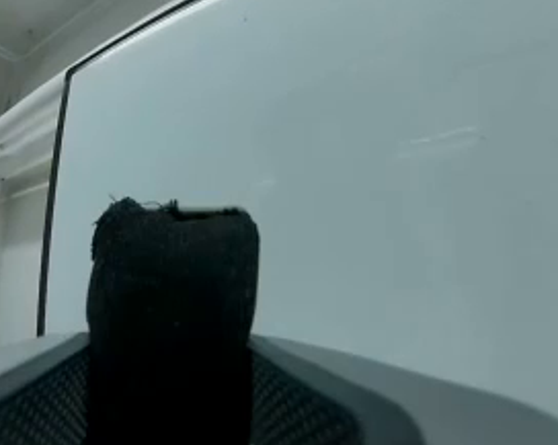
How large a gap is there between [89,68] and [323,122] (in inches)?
18.57

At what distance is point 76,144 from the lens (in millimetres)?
447

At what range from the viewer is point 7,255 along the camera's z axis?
164.7 cm

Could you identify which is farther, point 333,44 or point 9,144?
point 9,144

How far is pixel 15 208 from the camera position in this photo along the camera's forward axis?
1.687 m

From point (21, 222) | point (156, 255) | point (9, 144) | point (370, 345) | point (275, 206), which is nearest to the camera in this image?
point (156, 255)

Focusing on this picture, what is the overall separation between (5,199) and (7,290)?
0.687 meters

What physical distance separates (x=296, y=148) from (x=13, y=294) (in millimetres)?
2225

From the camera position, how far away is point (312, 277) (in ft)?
1.007

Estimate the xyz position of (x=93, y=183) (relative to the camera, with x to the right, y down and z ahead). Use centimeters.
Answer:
(-28.3, -5.7, 41.7)

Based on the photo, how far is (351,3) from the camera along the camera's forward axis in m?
0.339

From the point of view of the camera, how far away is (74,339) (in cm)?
8.4

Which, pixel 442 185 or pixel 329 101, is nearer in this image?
pixel 442 185

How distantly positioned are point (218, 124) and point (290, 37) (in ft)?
0.468

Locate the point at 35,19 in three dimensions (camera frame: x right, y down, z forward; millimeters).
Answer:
(-1723, -1537, 1539)

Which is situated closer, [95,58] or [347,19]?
[347,19]

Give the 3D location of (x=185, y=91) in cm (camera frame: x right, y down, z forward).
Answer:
(-12.2, -18.2, 39.1)

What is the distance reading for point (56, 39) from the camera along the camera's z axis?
5.503 ft

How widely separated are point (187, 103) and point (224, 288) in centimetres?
35.9

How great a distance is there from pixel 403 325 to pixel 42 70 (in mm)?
2563

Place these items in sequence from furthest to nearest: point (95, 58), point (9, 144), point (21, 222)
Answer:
point (21, 222) > point (9, 144) > point (95, 58)

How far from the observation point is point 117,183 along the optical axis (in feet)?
1.313

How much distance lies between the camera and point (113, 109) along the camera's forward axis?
1.415ft
